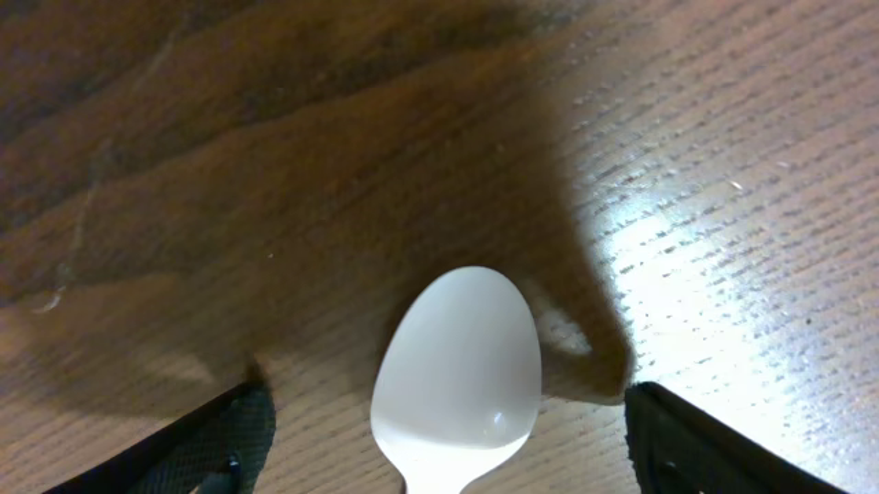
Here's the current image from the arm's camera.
Seen from the hand camera, aiming at the white plastic spoon located at (x=458, y=371) calls for a shift up.
In camera coordinates, the white plastic spoon located at (x=458, y=371) has a depth of 8.8 cm.
The lateral shift required before the jaws line up with the white plastic spoon located at (x=458, y=371) is 0.4 cm to the right.
